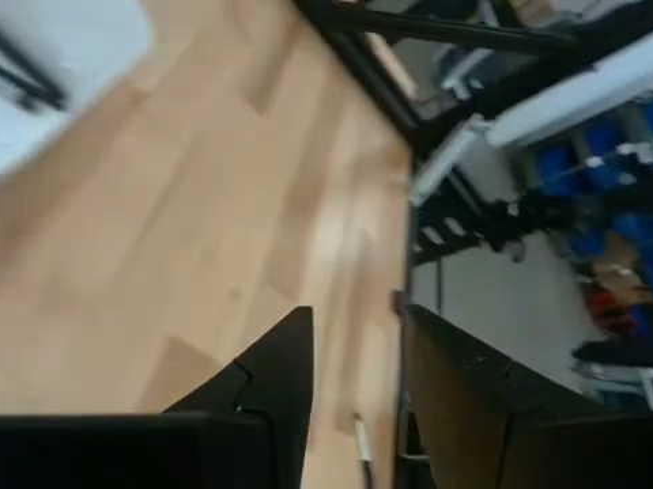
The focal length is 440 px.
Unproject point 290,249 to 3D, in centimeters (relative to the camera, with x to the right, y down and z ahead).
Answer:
(-3.0, 0.4, 37.1)

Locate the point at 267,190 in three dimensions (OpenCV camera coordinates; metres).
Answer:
(-0.050, -0.046, 0.375)

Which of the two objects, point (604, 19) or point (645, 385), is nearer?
point (604, 19)

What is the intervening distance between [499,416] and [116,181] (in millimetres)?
265

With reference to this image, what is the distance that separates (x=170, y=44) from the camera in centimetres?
34.6

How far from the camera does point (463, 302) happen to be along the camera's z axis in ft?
8.919

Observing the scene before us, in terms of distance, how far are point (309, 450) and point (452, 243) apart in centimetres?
54.9

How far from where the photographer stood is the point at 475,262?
3104mm

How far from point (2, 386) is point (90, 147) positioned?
14.1 centimetres

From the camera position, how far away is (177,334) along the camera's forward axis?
264 mm

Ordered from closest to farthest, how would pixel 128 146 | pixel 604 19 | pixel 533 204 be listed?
pixel 128 146, pixel 604 19, pixel 533 204

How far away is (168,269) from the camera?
27.5cm

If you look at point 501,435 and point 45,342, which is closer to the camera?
point 501,435

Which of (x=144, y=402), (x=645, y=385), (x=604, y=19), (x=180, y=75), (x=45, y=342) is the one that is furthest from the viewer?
(x=645, y=385)

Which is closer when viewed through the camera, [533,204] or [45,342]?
[45,342]

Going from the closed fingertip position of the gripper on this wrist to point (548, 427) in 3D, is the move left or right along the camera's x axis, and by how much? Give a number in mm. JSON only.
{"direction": "right", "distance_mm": 16}

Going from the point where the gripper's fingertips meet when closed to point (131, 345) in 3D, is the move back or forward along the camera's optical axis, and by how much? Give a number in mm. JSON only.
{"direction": "forward", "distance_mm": 131}

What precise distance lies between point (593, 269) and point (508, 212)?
5.176 meters

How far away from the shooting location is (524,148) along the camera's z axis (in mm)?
4592

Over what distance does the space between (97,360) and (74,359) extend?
0.011m

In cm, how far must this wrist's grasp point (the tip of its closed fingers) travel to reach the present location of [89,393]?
17.4

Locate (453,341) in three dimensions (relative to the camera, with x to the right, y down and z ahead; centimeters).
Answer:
(2.4, 1.8, 8.3)

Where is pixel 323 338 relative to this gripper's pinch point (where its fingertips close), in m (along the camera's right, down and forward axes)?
(-0.012, 0.058, 0.254)

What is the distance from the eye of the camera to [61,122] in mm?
240

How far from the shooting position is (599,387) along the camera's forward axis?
2539 mm

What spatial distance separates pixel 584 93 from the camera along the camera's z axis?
12.236 feet

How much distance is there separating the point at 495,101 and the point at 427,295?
6.110 feet
